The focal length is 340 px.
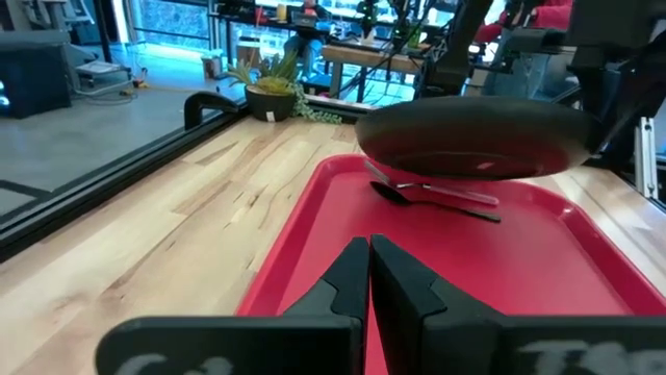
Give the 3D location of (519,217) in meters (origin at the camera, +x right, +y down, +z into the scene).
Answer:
(0.240, 0.034, 0.439)

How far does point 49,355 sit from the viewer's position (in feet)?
0.70

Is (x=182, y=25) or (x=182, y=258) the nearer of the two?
(x=182, y=258)

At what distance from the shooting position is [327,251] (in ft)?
1.09

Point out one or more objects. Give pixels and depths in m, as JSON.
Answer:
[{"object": "black spoon", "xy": [391, 194], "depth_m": 0.437}, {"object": "plate", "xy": [474, 135], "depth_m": 0.279}, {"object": "pale fork", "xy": [465, 195], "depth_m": 0.449}]

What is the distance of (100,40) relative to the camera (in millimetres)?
3431

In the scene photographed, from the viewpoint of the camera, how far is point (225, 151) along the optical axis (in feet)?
1.67

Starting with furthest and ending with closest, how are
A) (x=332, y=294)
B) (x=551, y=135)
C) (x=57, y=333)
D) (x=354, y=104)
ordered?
(x=354, y=104)
(x=551, y=135)
(x=57, y=333)
(x=332, y=294)

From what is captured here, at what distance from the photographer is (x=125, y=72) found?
10.498 ft

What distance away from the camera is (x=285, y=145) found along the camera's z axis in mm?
561

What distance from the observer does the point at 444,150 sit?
30.4 centimetres

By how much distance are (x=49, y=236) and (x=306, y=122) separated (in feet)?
1.51

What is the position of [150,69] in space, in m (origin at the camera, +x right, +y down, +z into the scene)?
(-2.062, -1.352, 3.708)

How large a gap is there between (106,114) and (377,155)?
3.02 meters

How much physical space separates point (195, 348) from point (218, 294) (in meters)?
0.26

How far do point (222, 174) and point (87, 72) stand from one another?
10.910 ft

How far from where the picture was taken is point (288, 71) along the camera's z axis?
0.64m

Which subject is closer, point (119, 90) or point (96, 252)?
point (96, 252)
